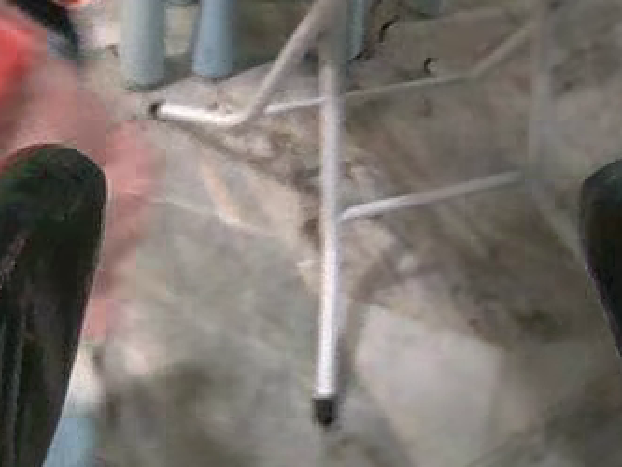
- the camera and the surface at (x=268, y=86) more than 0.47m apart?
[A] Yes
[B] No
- A
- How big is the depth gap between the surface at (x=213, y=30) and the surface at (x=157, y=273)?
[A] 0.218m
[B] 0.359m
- A
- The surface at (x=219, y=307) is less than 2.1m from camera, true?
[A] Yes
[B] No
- A
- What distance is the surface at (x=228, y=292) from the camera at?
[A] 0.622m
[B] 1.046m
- B
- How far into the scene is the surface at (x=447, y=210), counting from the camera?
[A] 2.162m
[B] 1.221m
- B
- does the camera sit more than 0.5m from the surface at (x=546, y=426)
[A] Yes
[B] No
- A
